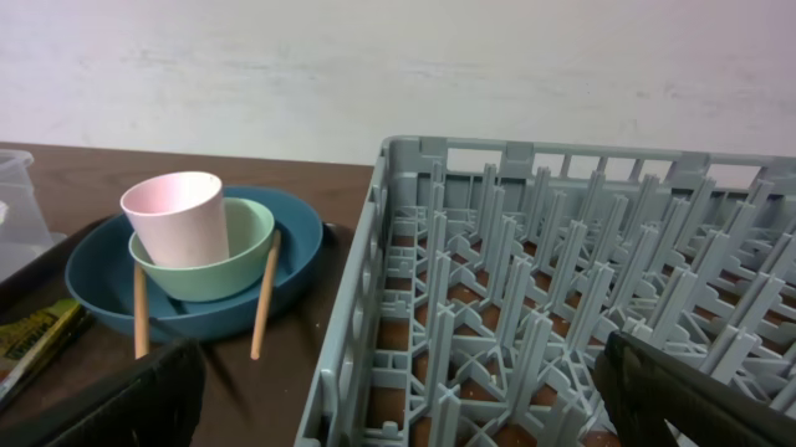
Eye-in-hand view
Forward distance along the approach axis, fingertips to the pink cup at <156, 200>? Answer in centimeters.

roughly 24.0cm

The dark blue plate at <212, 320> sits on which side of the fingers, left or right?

left

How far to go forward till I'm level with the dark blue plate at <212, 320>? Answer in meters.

roughly 0.154m

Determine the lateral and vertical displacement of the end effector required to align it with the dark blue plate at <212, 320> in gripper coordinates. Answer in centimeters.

left: 12.9cm, down: 10.9cm

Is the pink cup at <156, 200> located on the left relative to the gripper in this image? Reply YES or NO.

YES

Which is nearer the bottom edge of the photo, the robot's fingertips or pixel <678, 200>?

the robot's fingertips

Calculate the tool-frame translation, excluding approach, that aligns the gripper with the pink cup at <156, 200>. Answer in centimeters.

left: 20.1cm, down: 5.2cm

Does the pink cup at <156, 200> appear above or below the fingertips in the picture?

above

